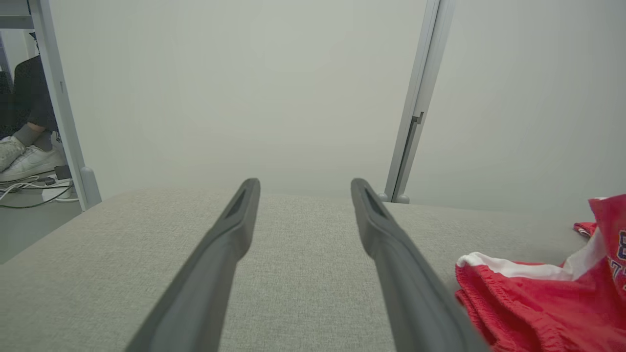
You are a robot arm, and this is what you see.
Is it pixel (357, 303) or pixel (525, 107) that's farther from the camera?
pixel (525, 107)
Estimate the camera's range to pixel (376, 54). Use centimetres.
~62 centimetres
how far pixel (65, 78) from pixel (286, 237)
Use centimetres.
~83 centimetres
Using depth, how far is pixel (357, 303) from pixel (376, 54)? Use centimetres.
~58 centimetres
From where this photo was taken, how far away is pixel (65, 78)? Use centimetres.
~66 centimetres
